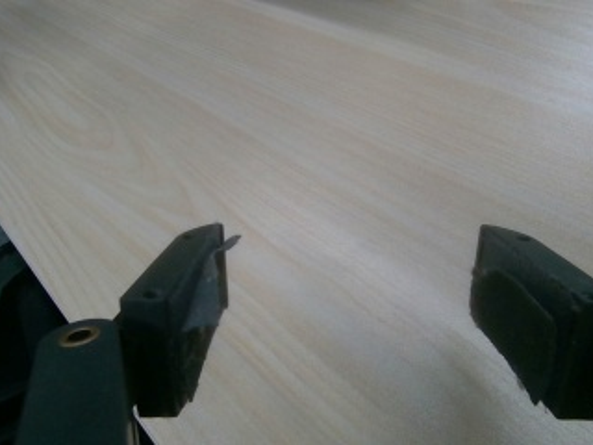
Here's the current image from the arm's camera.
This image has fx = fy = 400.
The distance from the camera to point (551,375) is 0.06 meters.
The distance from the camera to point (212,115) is 0.21 meters.
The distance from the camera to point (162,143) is 0.21 meters.
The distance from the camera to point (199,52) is 0.25 meters.
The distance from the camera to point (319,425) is 0.12 meters.
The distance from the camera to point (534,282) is 0.07 meters.
